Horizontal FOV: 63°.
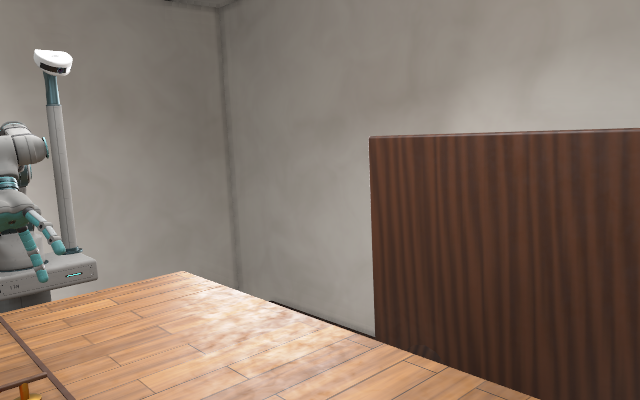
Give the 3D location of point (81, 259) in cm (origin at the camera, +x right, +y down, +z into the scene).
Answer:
(-86.7, 21.6, 188.2)

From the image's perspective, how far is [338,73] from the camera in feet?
10.05

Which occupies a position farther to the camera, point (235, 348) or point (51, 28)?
point (51, 28)

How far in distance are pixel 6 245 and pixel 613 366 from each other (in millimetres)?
1873

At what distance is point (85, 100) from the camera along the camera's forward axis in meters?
3.33

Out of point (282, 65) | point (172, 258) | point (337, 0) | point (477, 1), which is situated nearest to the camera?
point (477, 1)

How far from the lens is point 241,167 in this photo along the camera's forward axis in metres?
3.96

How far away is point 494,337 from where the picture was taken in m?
1.53

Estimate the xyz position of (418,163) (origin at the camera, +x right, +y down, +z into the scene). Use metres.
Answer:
(0.316, -0.117, 1.660)

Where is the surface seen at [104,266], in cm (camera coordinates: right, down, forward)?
(-144.9, 44.7, 348.2)

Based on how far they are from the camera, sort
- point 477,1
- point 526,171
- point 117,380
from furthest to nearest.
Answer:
1. point 477,1
2. point 526,171
3. point 117,380

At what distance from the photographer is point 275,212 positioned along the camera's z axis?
3.71 m

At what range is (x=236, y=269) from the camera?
4190mm

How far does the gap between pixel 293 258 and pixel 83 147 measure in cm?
156.0

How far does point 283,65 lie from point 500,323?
2420 mm

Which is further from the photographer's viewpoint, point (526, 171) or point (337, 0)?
point (337, 0)

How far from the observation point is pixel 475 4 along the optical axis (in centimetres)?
236.1

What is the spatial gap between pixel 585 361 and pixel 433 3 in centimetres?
181.9

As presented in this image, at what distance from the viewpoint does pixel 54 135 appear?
6.328ft

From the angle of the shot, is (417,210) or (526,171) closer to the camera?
(526,171)

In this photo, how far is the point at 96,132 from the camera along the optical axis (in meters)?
3.39

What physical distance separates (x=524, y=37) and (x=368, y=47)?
90.4 centimetres

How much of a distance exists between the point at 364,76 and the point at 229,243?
6.141ft
